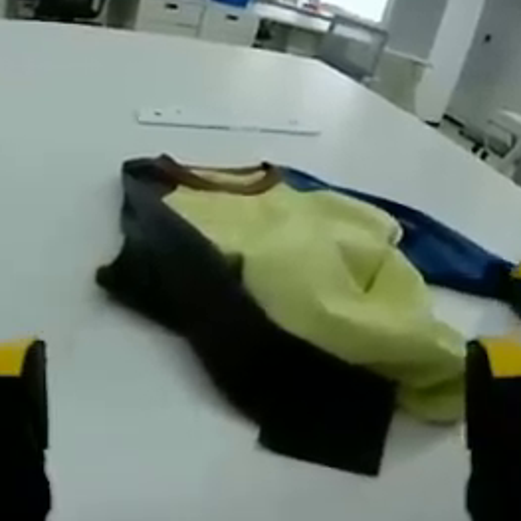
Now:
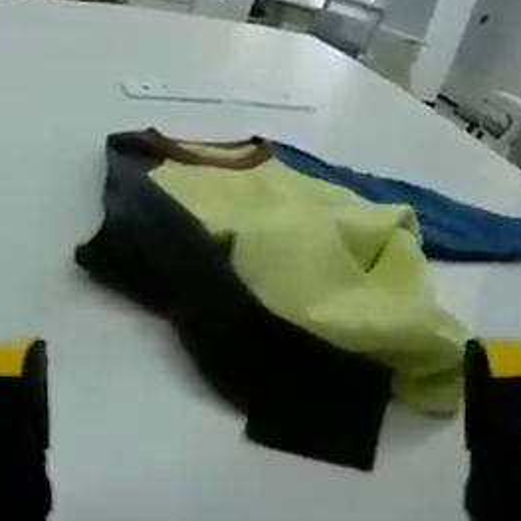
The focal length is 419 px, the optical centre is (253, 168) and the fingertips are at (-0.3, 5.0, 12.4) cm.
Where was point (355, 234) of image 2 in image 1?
[355, 254]
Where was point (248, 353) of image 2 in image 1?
[260, 367]
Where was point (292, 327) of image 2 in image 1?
[300, 342]
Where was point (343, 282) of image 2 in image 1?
[345, 298]
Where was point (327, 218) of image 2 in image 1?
[330, 240]
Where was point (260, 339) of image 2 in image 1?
[271, 354]
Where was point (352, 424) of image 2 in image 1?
[358, 434]
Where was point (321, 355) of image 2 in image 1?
[328, 368]
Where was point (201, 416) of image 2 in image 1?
[215, 429]
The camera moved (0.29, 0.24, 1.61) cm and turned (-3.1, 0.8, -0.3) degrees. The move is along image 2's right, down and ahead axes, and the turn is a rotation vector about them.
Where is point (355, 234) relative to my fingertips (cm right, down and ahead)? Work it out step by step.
Same point in image 1: (355, 254)
Lens distortion: small
Without the rotation = (355, 254) rotated by (3.1, -0.8, 0.3) degrees = (347, 231)
Shift in x = 347 - 355 = -8 px, too small to triangulate
Depth ≈ 25.8 cm
Right of the camera ≈ 6.5 cm
Down from the camera ≈ 4.2 cm
From the fingertips = (right, down, depth) - fingertips = (6.5, 4.2, 25.8) - (-0.3, 5.0, 12.4) = (6.8, -0.8, 13.4) cm
Is that point where the fingertips would close? no
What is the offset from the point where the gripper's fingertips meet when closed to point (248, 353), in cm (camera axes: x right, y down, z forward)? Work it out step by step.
Same point in image 1: (260, 367)
Lens distortion: too large to triangulate
Depth ≈ 20.6 cm
Right of the camera ≈ -0.2 cm
Down from the camera ≈ 9.8 cm
From the fingertips = (right, down, depth) - fingertips = (-0.2, 9.8, 20.6) - (-0.3, 5.0, 12.4) = (0.1, 4.8, 8.2) cm
Is that point where the fingertips would close? no
